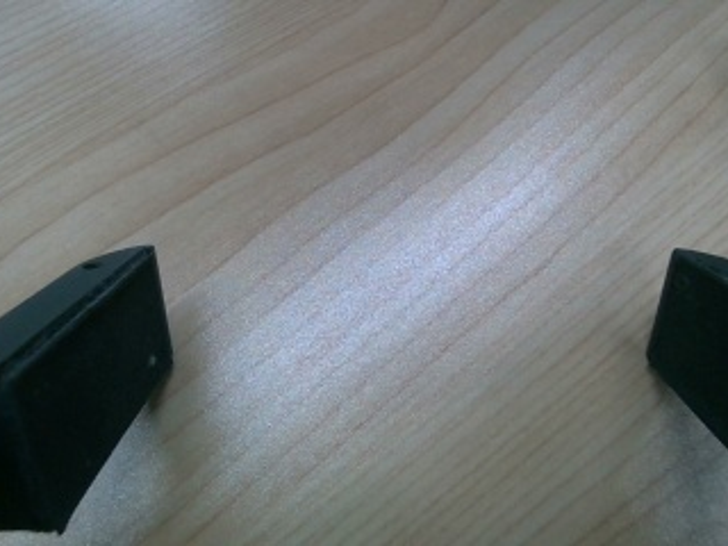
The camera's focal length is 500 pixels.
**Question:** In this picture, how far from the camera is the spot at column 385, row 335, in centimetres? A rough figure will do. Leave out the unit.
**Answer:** 10

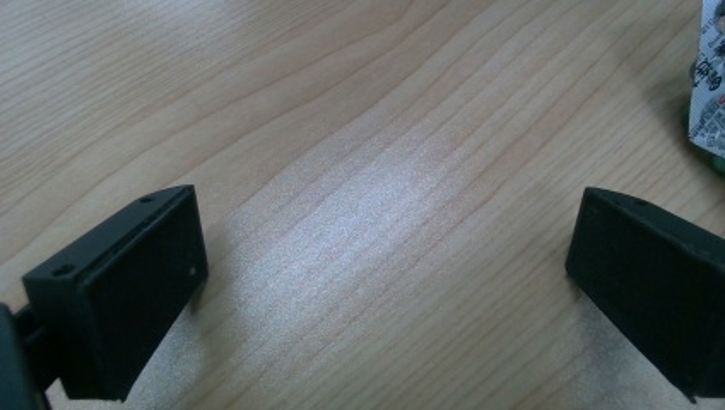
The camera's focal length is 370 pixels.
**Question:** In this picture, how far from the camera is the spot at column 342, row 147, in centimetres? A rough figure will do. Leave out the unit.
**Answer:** 11

